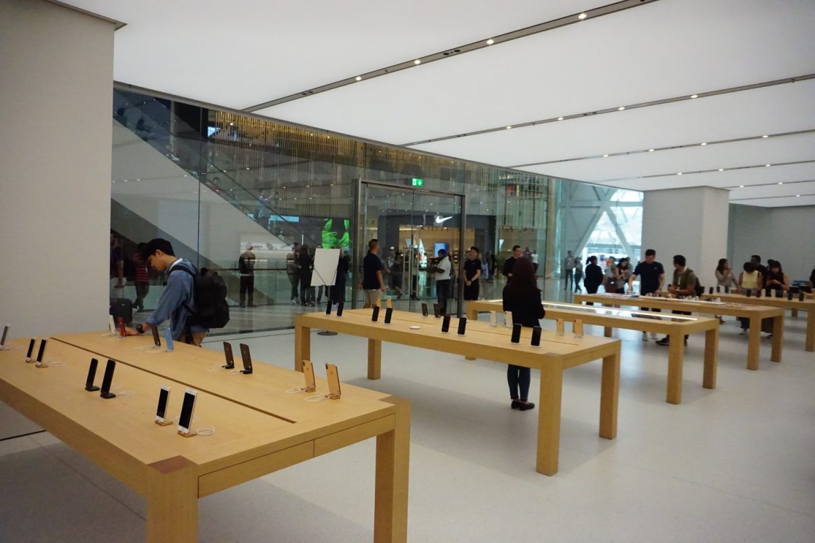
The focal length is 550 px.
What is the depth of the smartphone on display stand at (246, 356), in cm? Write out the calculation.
Opposite edges: (245, 343), (247, 374)
Real size ≈ 16.3 cm
Size in pixels = √((247 - 245)² + (374 - 343)²) = 31 px
Distance from the camera = focal length × real size / size in pixels = 550 × 16.3 / 31 = 289.2 cm
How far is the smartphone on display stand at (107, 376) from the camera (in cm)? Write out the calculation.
Opposite edges: (108, 359), (107, 398)
Real size ≈ 17.2 cm
Size in pixels = √((108 - 107)² + (398 - 359)²) = 39 px
Distance from the camera = focal length × real size / size in pixels = 550 × 17.2 / 39 = 242.6 cm
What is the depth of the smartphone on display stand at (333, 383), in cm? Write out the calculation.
Opposite edges: (332, 363), (334, 399)
Real size ≈ 16.2 cm
Size in pixels = √((334 - 332)² + (399 - 363)²) = 36 px
Distance from the camera = focal length × real size / size in pixels = 550 × 16.2 / 36 = 247.5 cm
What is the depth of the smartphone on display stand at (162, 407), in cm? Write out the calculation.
Opposite edges: (165, 386), (160, 424)
Real size ≈ 14.5 cm
Size in pixels = √((165 - 160)² + (424 - 386)²) = 38 px
Distance from the camera = focal length × real size / size in pixels = 550 × 14.5 / 38 = 209.9 cm
